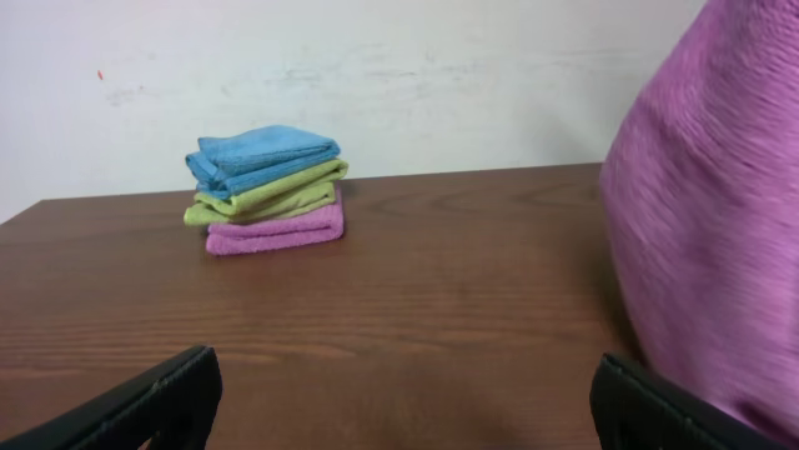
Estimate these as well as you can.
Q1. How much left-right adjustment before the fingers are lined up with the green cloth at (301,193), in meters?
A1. Left 0.121 m.

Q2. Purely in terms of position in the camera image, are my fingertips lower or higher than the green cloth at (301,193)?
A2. Lower.

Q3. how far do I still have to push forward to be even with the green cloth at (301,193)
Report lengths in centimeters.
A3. 38.0 cm.

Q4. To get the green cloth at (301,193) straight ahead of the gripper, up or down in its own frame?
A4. Down.

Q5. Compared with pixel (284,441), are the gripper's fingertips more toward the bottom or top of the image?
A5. Top.

